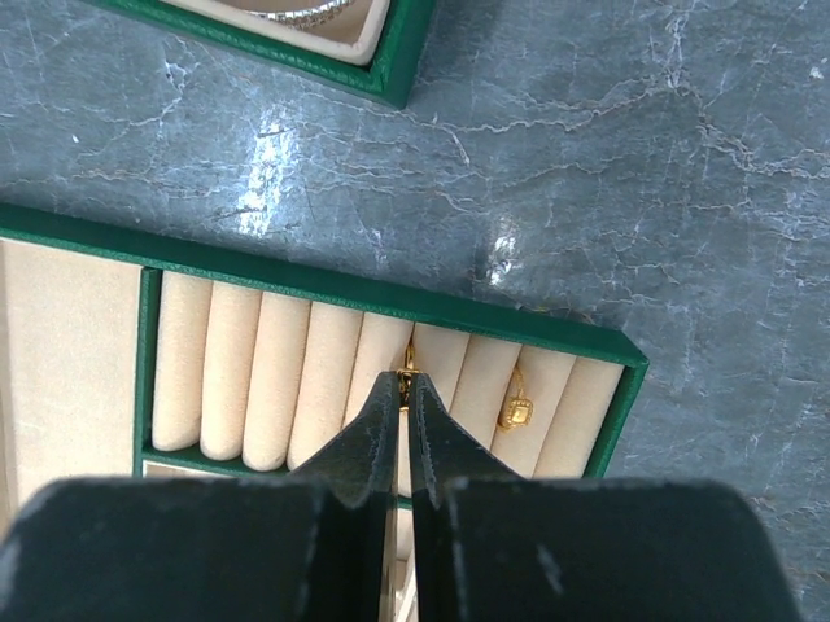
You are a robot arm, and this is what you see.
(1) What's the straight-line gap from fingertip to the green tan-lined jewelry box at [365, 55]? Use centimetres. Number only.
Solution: 8.9
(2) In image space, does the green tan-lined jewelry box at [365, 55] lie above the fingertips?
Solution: yes
